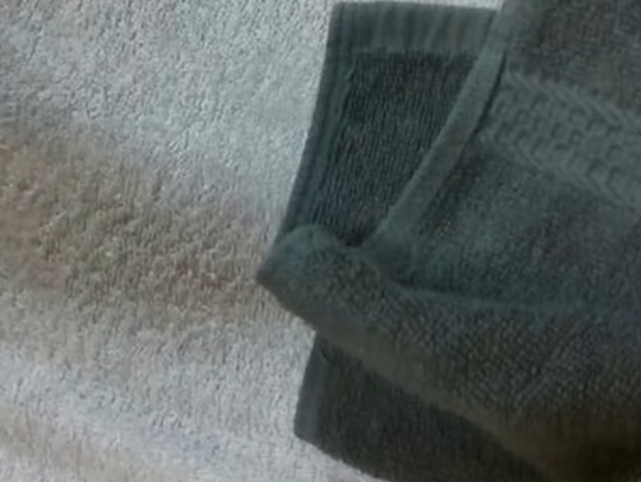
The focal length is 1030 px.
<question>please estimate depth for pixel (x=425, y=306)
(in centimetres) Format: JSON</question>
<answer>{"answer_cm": 29.7}</answer>
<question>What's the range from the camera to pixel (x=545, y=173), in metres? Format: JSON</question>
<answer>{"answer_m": 0.278}</answer>
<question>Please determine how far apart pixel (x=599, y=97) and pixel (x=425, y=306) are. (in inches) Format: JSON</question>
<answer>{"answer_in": 2.9}</answer>
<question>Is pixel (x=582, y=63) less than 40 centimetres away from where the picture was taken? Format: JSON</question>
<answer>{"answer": true}</answer>
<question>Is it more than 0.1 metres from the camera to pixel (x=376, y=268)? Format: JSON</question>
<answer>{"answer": true}</answer>
